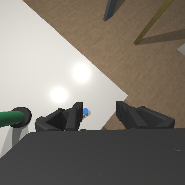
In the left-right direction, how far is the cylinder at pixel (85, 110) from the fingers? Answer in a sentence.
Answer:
Centering the tool tip on the cylinder at pixel (85, 110) calls for a sideways translation of 1.7 in left.
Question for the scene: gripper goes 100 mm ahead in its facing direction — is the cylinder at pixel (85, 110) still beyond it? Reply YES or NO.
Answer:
YES
